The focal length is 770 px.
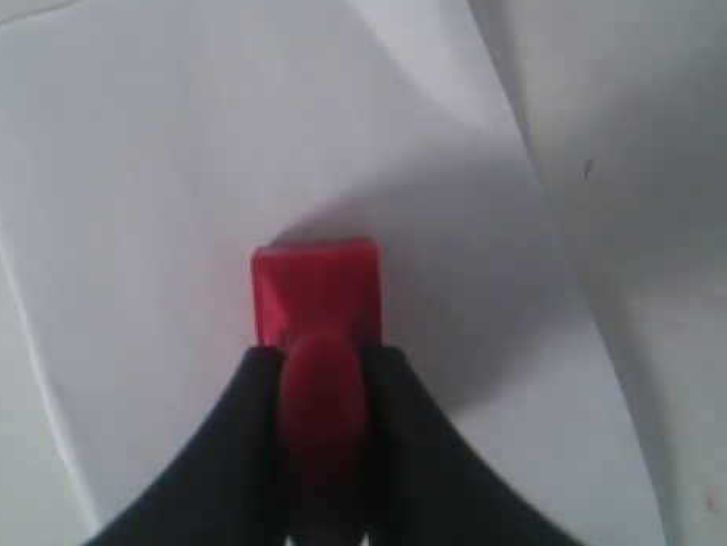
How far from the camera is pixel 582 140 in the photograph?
14.1 centimetres

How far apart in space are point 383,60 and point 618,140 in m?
0.04

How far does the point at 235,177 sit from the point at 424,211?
0.117 feet

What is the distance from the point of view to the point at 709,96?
0.465 ft

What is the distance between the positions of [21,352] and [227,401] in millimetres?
64

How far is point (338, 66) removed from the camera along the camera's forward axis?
0.14m

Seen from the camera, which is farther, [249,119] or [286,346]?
[249,119]

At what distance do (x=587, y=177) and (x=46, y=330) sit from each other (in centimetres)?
10.4

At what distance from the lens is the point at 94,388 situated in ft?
0.47

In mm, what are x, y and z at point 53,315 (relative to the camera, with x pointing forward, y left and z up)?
(142, 58, -8)

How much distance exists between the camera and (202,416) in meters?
0.15

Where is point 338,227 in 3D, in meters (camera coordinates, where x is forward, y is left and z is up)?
(0.142, 0.005, 0.008)

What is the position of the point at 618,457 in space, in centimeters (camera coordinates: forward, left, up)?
(15.0, -4.6, -3.3)

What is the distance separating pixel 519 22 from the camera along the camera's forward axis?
13.8 cm

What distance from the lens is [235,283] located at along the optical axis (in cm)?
14.3

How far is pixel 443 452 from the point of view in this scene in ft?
0.29

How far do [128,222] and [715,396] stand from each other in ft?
0.37

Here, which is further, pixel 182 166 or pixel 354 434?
pixel 182 166

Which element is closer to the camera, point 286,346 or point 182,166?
point 286,346

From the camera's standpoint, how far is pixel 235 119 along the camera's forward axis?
13.9 centimetres
